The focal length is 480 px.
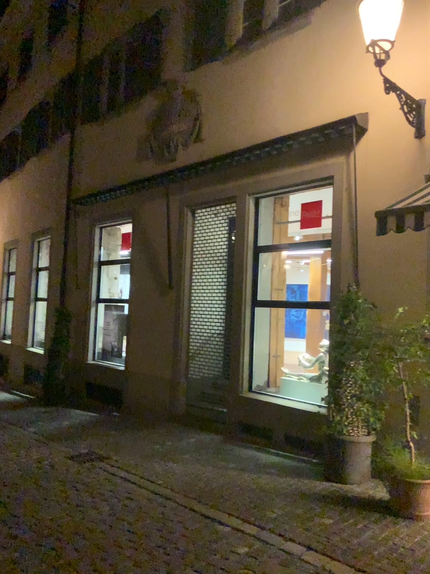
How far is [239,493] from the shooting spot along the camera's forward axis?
4723 mm

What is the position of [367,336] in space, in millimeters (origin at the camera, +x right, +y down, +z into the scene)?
(1421, 515, 4418)

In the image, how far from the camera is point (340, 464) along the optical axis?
187 inches

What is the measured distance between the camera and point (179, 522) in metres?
4.12

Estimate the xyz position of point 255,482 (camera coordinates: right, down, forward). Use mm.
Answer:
(430, 2101, 4973)

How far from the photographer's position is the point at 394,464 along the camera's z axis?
4324 millimetres

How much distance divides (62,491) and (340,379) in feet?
9.76

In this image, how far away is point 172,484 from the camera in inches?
194

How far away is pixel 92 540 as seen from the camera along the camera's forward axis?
12.3 ft

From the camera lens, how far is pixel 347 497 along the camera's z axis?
4.49m

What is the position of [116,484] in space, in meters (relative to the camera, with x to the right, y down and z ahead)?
(-1.00, 2.08, 4.87)

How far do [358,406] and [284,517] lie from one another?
4.09 ft

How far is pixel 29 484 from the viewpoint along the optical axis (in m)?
4.72

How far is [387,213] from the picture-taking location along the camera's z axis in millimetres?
4277
